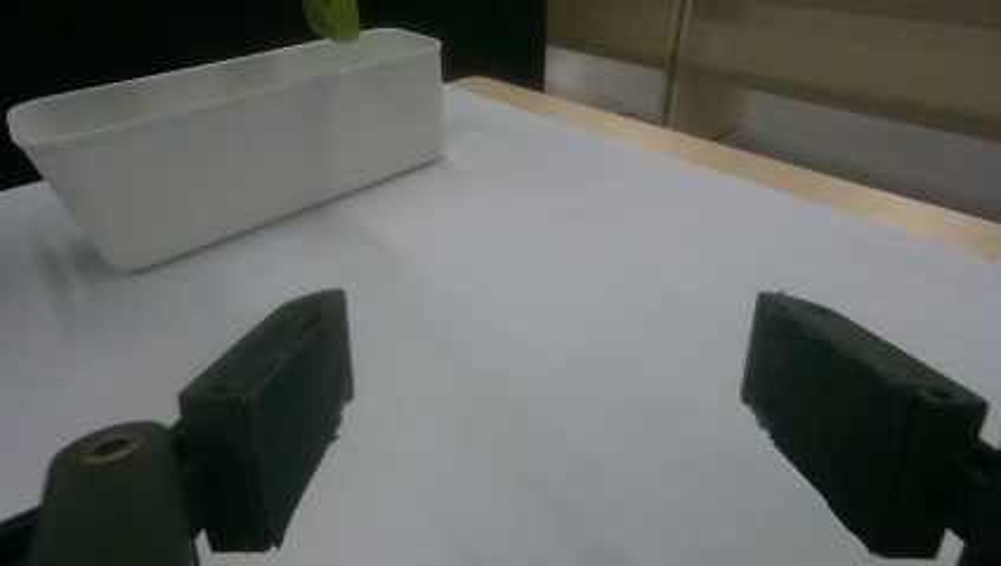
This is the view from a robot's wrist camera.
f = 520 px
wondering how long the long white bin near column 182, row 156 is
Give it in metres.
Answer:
0.256 m
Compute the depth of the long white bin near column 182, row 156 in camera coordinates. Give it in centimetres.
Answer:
31.8 cm
